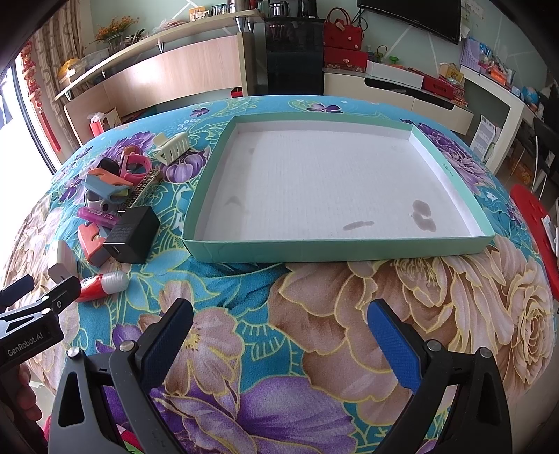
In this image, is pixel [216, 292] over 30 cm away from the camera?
no
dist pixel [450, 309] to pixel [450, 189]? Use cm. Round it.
16 cm
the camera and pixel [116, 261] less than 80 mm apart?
no
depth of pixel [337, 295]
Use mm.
147 mm
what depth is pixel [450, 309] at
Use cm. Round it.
13 cm
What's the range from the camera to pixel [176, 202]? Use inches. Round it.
8 in
